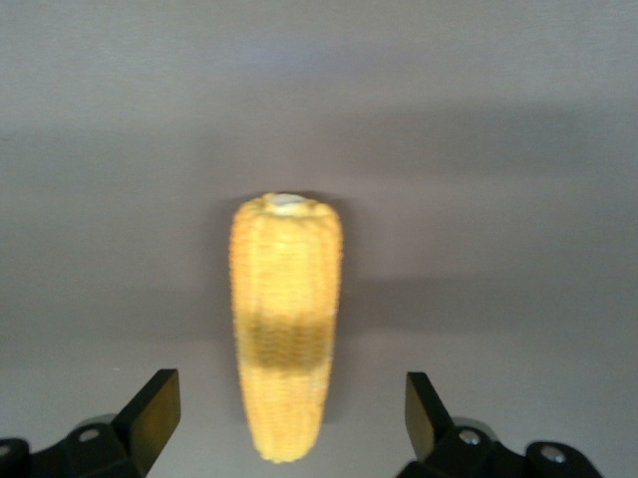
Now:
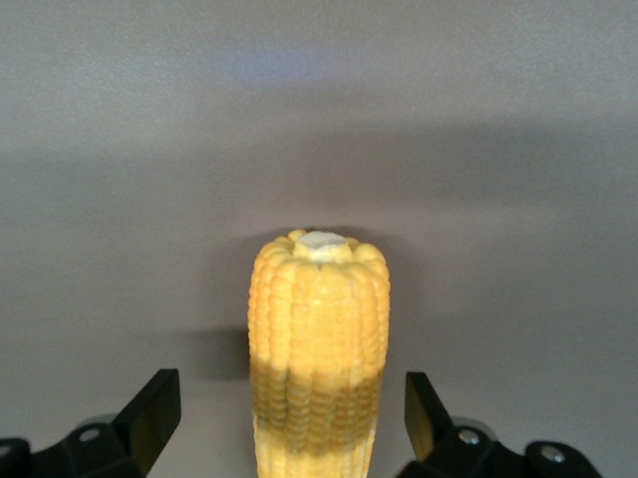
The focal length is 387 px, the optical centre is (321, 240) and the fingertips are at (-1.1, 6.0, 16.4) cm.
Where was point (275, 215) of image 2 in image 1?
[254, 181]
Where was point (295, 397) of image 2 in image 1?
[265, 318]
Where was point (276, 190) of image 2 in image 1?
[255, 161]
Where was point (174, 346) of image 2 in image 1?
[165, 295]
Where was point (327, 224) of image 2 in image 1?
[296, 189]
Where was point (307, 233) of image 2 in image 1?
[277, 195]
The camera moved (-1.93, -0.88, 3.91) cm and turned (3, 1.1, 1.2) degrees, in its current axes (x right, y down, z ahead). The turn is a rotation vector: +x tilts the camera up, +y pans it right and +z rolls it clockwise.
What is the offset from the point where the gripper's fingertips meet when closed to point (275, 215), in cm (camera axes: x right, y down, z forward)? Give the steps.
Same point in image 1: (254, 181)
Lens distortion: small
Corrected for the turn = (254, 181) rotated by (-3, -1.1, -1.2) degrees = (246, 203)
Shift in x = 246 - 275 = -29 px
Pixels from centre = 246 - 321 = -75 px
Depth = (focal length * move right - pixels from centre * move ahead) / shift = (387 * (-1.93) - (-75) * 3.91) / (-29) = (-746.91 - (-293.25)) / (-29) = -453.66 / (-29) = 15.6 cm
Right of the camera = (x - centre x) * depth / focal length = (275 - 321) * 15.6 / 387 = -1.9 cm
Down from the camera = (y - centre y) * depth / focal length = (215 - 240) * 15.6 / 387 = -1.0 cm
Offset = (right, down, depth) - fingertips = (-1.9, -1.0, 15.6) - (-1.1, 6.0, 16.4) = (-0.8, -7.0, -0.8) cm
Would the fingertips close on that exact spot? no
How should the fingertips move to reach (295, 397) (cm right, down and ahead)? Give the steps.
Same point in image 1: (265, 318)
Lens distortion: small
Corrected for the turn = (265, 318) rotated by (-3, -1.1, -1.2) degrees = (259, 341)
Shift in y = 341 - 397 = -56 px
Pixels from centre = 341 - 240 = 101 px
Depth = (focal length * move down - pixels from centre * move ahead) / shift = (387 * (-0.88) - 101 * 3.91) / (-56) = (-340.56 - 394.91) / (-56) = -735.47 / (-56) = 13.1 cm
Right of the camera = (x - centre x) * depth / focal length = (295 - 321) * 13.1 / 387 = -0.9 cm
Down from the camera = (y - centre y) * depth / focal length = (397 - 240) * 13.1 / 387 = 5.3 cm
Offset = (right, down, depth) - fingertips = (-0.9, 5.3, 13.1) - (-1.1, 6.0, 16.4) = (0.2, -0.7, -3.3) cm
Would the fingertips close on that exact spot? maybe
